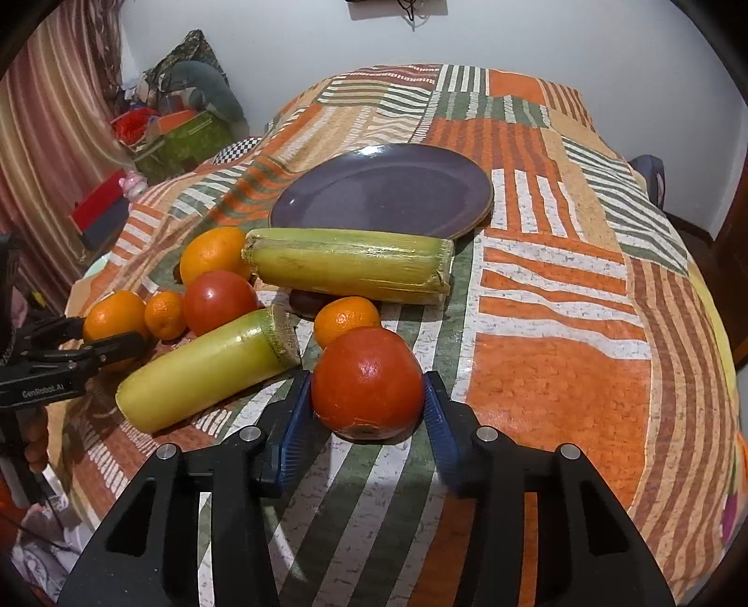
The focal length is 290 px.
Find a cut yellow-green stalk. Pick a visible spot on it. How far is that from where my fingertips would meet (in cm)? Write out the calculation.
Where the fingertips would meet: pixel (367, 389), depth ≈ 12.9 cm
Cut yellow-green stalk: pixel (401, 268), depth ≈ 13.1 cm
Forward = object depth - fingertip depth = 13.1 - 12.9 = 0.2 cm
Right of the fingertips ≈ 1.5 cm
Down from the fingertips ≈ -5.5 cm
Distance = √(forward² + right² + down²) = √(0.2² + 1.5² + (-5.5)²) = 5.7 cm
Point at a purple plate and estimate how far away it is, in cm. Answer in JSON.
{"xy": [406, 188], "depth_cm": 24.7}
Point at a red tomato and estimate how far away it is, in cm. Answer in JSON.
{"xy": [219, 296], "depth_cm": 14.6}
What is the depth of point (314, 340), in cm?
15.6
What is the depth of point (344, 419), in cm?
9.6
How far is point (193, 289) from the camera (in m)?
0.15
